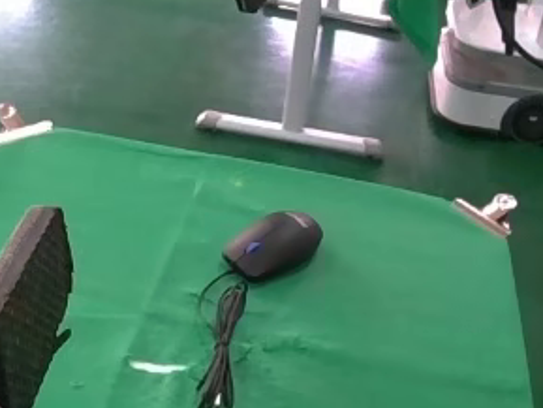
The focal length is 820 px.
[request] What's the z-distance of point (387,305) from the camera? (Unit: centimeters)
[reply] It's roughly 74.8 centimeters from the lens.
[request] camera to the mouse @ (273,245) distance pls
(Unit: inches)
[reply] Somewhere near 30.2 inches.
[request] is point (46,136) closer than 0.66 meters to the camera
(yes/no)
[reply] No.
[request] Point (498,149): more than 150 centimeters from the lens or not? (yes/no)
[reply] Yes.
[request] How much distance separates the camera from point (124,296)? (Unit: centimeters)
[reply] It's roughly 72.2 centimeters from the lens.
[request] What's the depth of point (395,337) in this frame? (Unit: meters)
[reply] Looks like 0.716 meters.
